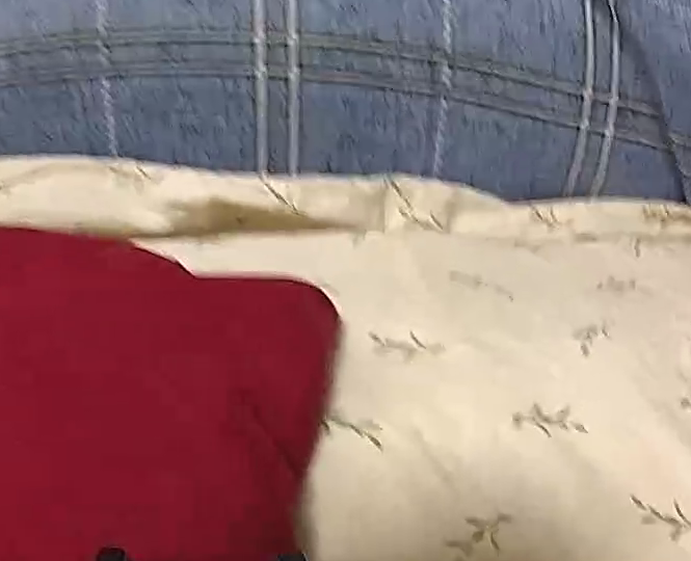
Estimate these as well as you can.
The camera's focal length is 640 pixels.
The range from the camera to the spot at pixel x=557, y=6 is 27.6 cm.
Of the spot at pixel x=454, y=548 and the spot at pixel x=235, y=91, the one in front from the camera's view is the spot at pixel x=454, y=548.
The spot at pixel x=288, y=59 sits 28.2 cm from the camera.
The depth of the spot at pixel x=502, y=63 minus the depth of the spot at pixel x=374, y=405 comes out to 9.0 cm.
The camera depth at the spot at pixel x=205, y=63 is 27.9 cm.
